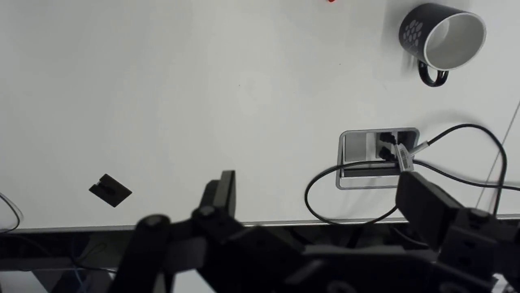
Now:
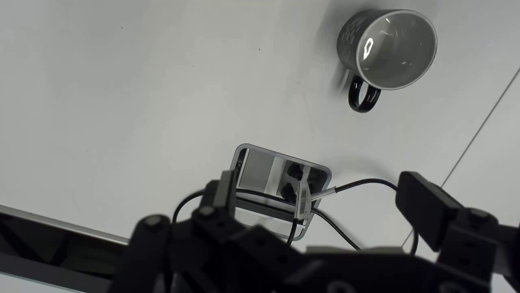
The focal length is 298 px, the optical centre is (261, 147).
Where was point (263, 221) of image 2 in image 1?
[373, 181]
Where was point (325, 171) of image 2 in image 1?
[413, 130]
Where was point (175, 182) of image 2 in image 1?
[299, 172]
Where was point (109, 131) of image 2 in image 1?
[246, 153]
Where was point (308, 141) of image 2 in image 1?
[393, 114]
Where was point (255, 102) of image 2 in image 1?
[346, 100]
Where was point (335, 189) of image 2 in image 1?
[428, 143]
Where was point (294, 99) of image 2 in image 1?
[375, 88]
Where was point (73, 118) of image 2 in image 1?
[222, 152]
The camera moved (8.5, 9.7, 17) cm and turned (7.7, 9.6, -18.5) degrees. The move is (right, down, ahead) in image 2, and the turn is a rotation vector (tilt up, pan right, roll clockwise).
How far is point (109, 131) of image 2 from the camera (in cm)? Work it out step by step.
In image 1: (246, 153)
Lens distortion: small
With the camera's turn undone = (246, 153) rotated by (-7.7, -9.6, 18.5) degrees = (188, 180)
Parallax in x = 188 − 109 = 79 px
Pixels from centre = 188 − 261 = -73 px
Depth = (focal length × move right − pixels from centre × move ahead) ÷ parallax = (298 × 8.5 − (-73) × 17) ÷ 79 = (2533 − (-1241)) ÷ 79 = 3774 ÷ 79 = 47.8 cm
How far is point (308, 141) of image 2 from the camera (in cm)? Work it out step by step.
In image 1: (393, 114)
Lens distortion: small
With the camera's turn undone = (393, 114) rotated by (-7.7, -9.6, 18.5) degrees = (335, 188)
Parallax in y = 188 − 141 = 47 px
Pixels from centre = 188 − 147 = 41 px
Depth = (focal length × move down − pixels from centre × move ahead) ÷ parallax = (298 × 9.7 − 41 × 17) ÷ 47 = (2890.6 − 697) ÷ 47 = 2193.6 ÷ 47 = 46.7 cm
